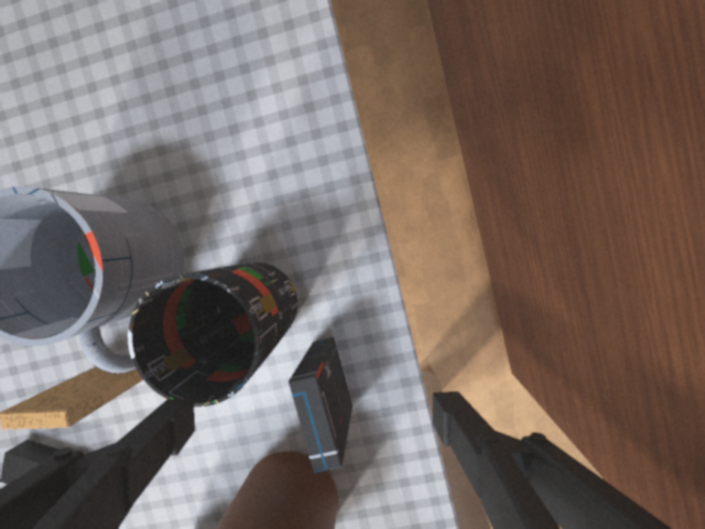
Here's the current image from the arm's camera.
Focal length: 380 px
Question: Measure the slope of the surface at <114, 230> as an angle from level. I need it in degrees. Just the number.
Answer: 90

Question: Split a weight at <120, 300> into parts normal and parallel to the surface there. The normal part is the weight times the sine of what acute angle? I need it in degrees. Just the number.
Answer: 0

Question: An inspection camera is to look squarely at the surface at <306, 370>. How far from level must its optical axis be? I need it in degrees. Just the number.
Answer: 0

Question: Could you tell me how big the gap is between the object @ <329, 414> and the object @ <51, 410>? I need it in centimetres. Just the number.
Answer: 12.3

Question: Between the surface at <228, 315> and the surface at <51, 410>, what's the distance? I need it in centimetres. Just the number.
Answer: 10.4

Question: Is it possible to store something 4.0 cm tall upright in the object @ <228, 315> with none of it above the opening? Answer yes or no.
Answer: yes

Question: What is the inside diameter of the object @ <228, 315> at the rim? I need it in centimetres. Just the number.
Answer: 5.8

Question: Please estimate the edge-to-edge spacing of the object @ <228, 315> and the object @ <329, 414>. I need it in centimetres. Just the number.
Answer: 1.6

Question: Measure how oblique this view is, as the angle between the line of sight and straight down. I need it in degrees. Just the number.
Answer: 7

